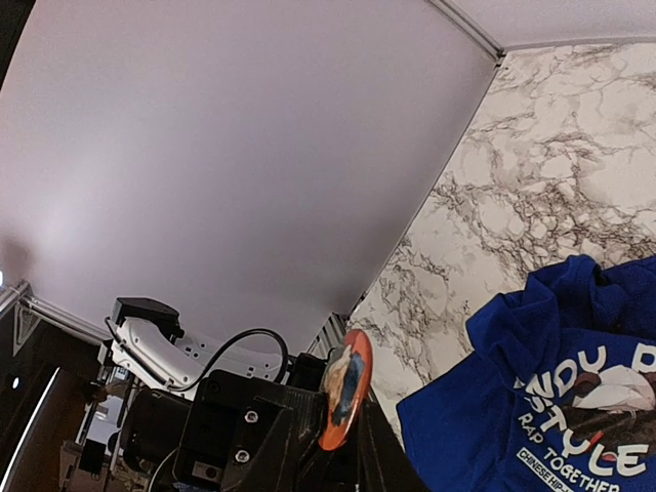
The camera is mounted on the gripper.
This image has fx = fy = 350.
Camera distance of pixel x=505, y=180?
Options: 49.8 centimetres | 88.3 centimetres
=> 49.8 centimetres
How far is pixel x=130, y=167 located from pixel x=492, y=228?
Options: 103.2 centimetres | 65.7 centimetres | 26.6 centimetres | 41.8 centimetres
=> 65.7 centimetres
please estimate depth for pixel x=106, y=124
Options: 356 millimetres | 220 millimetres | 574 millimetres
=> 574 millimetres
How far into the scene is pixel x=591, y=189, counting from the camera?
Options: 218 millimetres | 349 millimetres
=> 349 millimetres
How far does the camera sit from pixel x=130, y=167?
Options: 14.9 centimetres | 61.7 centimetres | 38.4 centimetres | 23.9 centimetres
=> 61.7 centimetres
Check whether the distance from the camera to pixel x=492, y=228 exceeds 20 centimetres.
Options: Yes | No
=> Yes
